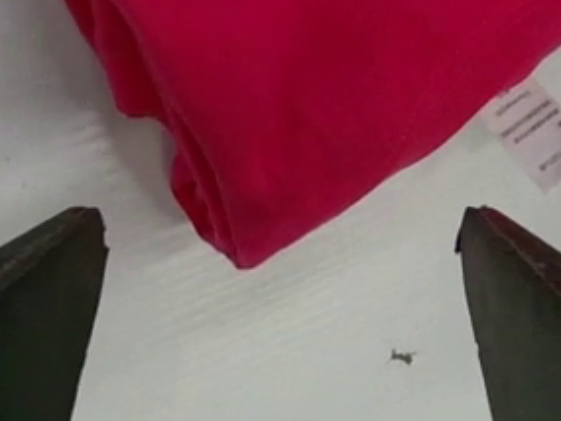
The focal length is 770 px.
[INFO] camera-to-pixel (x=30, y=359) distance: 0.116 metres.
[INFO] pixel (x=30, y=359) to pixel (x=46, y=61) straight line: 0.098 metres.
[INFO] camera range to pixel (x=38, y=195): 0.202 metres.
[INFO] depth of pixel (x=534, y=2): 0.203 metres.
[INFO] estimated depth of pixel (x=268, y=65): 0.173 metres.
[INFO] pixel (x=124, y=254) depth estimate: 0.220 metres.
